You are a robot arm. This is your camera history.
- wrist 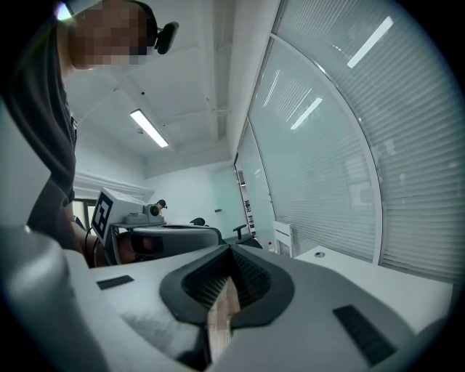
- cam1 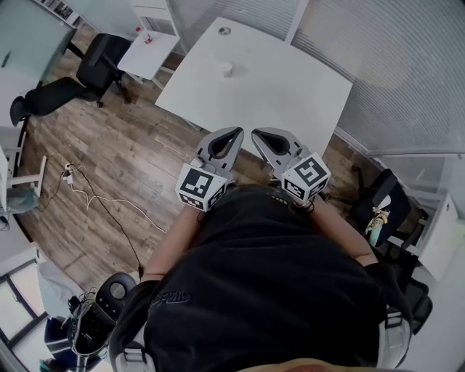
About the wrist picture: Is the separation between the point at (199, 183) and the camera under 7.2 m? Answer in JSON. {"value": true}
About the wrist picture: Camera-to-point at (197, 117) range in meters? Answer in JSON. {"value_m": 2.60}
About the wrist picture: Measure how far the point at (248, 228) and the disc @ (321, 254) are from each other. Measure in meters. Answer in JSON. {"value_m": 2.84}
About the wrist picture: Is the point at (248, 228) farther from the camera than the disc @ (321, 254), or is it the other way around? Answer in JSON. {"value": "point at (248, 228)"}
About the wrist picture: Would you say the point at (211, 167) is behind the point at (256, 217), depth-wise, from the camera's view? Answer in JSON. {"value": true}
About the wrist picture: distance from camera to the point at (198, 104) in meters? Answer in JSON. {"value_m": 2.19}
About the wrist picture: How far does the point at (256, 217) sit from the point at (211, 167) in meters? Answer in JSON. {"value_m": 2.24}
